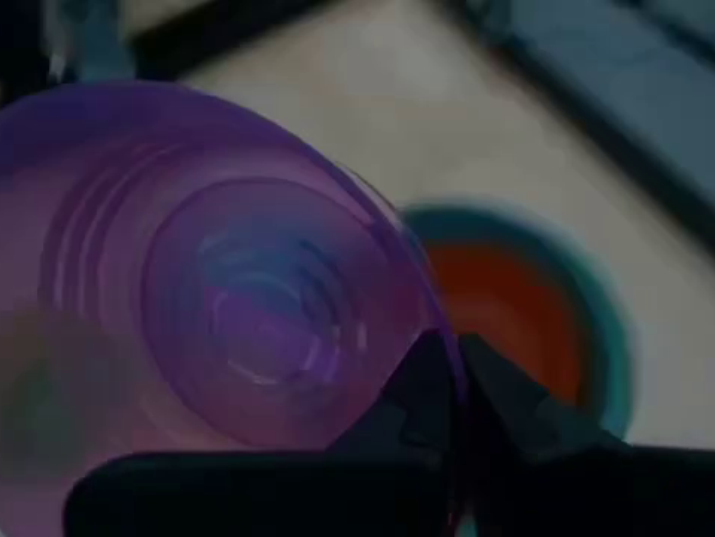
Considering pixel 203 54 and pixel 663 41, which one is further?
pixel 663 41

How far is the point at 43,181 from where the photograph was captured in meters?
0.134

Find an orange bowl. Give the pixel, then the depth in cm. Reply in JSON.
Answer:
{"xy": [514, 306], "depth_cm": 23.7}

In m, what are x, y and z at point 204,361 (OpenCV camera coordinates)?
(-0.043, 0.027, 0.142)

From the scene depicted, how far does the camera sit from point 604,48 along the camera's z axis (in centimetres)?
141.2

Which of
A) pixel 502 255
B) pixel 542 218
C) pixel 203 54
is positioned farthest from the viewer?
pixel 203 54

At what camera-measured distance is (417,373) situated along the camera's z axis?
8.1 cm

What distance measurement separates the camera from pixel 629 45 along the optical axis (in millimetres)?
1398

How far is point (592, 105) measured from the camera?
0.352 meters

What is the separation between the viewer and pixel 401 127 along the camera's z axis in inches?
16.05

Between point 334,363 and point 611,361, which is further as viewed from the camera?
point 611,361

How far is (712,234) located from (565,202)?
0.095m

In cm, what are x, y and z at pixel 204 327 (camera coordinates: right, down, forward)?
(-4.3, 1.7, 14.1)

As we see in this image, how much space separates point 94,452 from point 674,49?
173.0 cm

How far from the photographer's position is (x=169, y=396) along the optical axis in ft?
0.471

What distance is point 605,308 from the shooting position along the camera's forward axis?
20.3cm

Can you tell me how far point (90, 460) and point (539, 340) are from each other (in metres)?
0.182

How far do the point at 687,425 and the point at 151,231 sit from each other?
0.944ft
